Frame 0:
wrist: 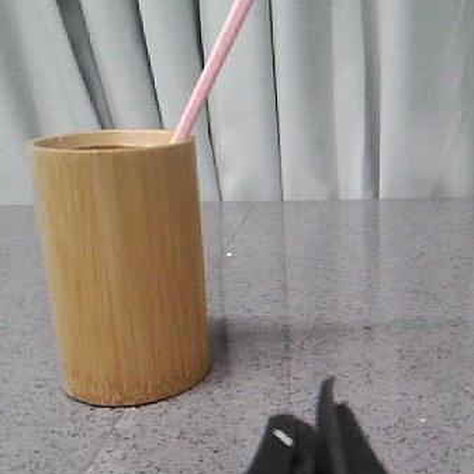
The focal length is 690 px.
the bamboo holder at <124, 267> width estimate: 3.0 in.
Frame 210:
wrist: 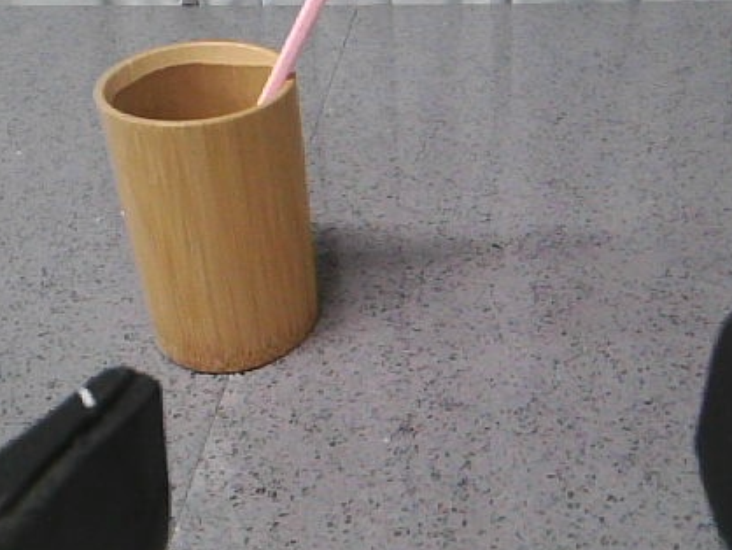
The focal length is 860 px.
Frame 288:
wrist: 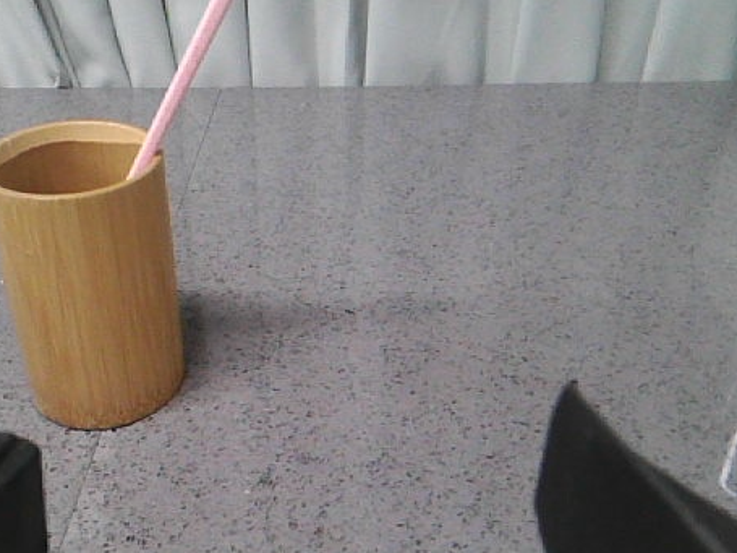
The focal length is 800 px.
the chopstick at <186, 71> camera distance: 13.2 in.
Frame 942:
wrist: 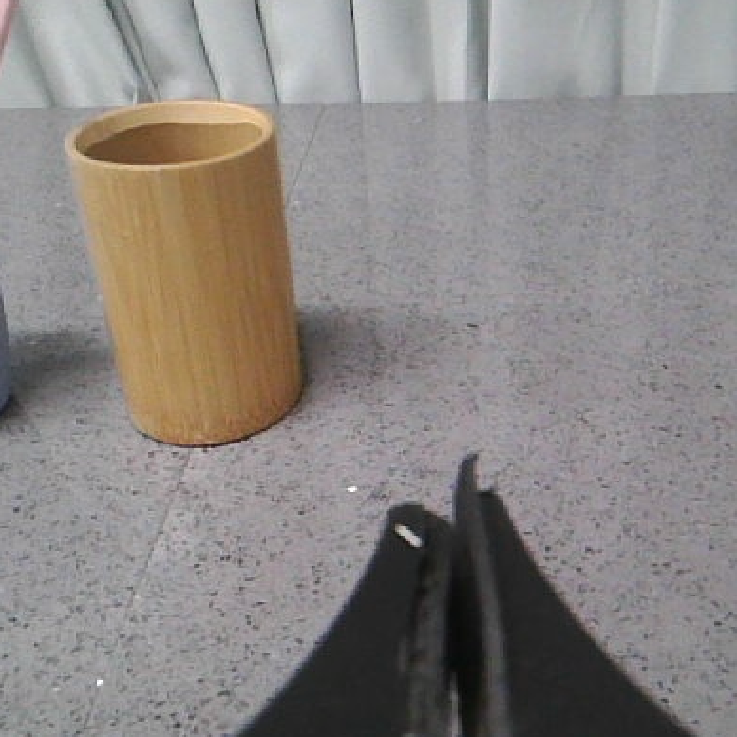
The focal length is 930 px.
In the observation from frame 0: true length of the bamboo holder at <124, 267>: 5.9 in.
